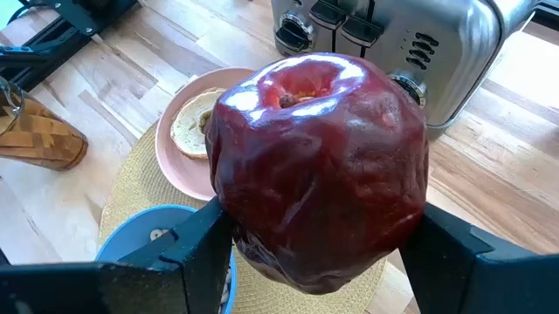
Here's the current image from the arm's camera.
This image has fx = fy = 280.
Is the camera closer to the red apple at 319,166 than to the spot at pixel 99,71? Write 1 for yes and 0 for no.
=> 1
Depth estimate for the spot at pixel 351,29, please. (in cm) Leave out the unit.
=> 27.1
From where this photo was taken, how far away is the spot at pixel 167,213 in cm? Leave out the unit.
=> 30.5
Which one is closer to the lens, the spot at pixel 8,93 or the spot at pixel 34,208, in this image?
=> spot at pixel 8,93
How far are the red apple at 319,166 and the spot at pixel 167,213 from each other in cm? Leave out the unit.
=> 28.3
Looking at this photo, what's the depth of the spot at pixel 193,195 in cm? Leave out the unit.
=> 34.4
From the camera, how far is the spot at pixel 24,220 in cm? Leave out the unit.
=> 39.4
